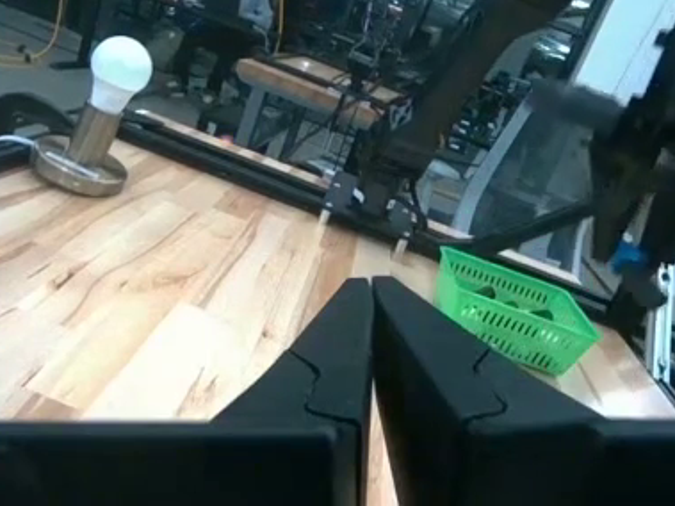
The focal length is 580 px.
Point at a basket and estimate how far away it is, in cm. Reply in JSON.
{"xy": [542, 342], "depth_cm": 56.9}
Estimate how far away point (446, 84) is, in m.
0.641
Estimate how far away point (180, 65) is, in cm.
348.5
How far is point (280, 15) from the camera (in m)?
3.532
